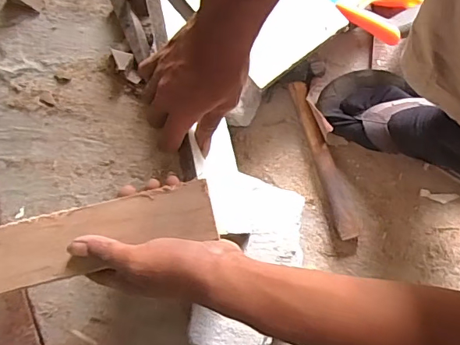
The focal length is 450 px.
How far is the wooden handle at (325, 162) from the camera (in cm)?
61.3
